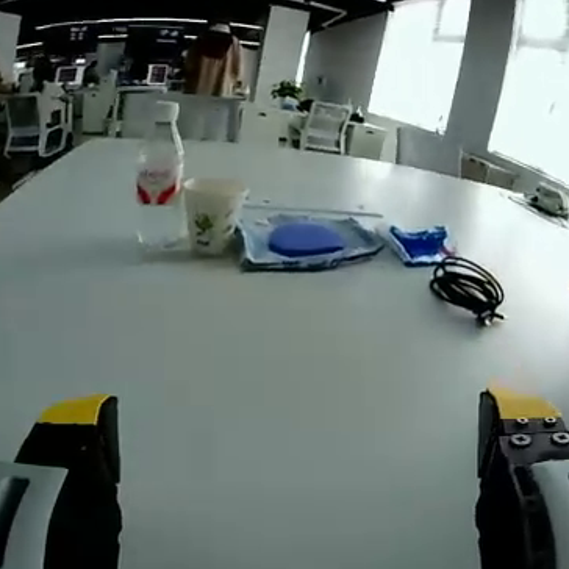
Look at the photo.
Question: I'm wondering whether the cup is less wide than 3 centimetres.
Answer: No

Question: Along its longest axis, how long is the cup? Round it. Say it as you would aloud.
Answer: Ten centimetres

